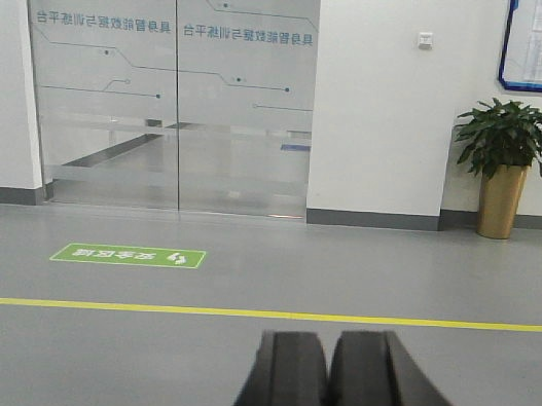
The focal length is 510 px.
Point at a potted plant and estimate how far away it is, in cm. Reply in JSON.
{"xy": [508, 136], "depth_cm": 339.6}
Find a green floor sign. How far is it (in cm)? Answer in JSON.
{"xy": [76, 252], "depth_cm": 277.1}
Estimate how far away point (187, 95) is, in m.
3.459
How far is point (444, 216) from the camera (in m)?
3.863
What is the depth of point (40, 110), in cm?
346.0
